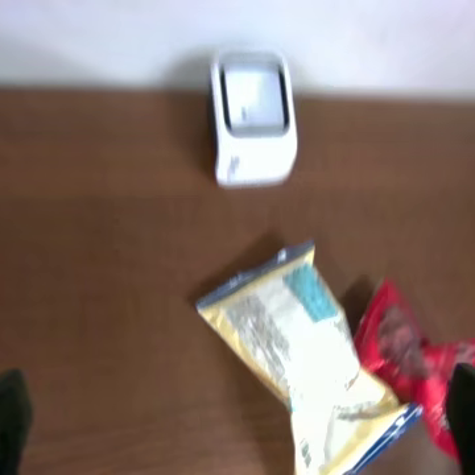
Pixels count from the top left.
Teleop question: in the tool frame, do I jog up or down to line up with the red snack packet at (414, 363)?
down
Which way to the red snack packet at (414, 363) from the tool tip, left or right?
right
